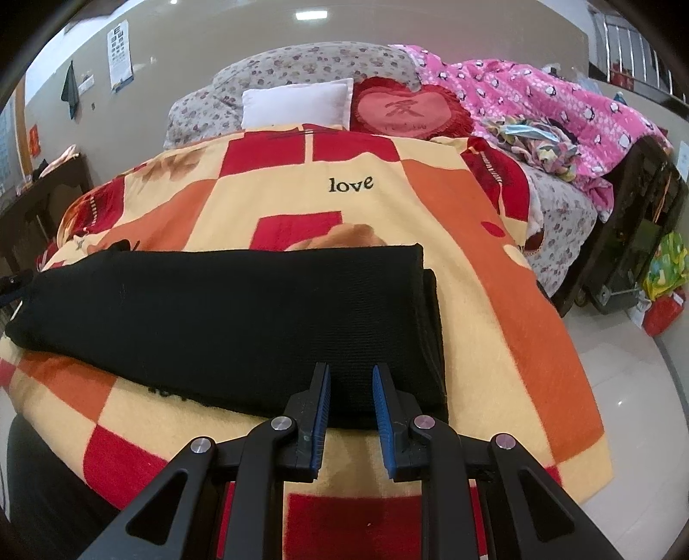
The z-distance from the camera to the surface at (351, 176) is 290 millimetres.
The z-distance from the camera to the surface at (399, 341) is 124 millimetres.
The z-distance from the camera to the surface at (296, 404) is 89 millimetres.
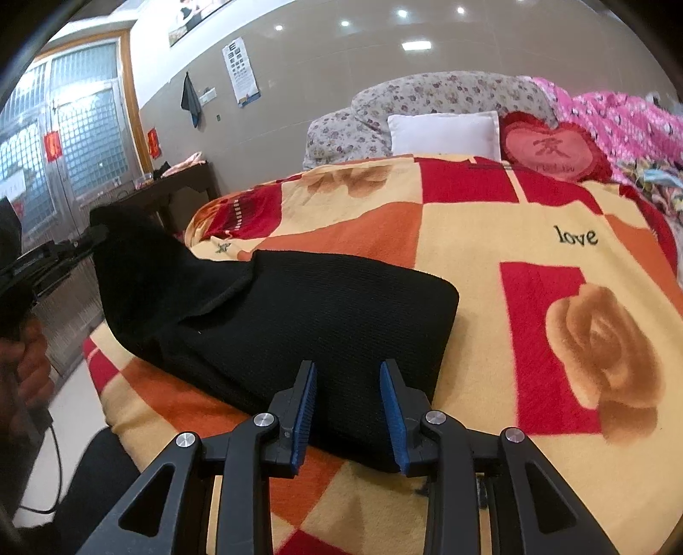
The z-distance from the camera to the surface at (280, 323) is 150 millimetres.
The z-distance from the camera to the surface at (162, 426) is 138 millimetres.
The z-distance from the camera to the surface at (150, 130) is 1474 millimetres.
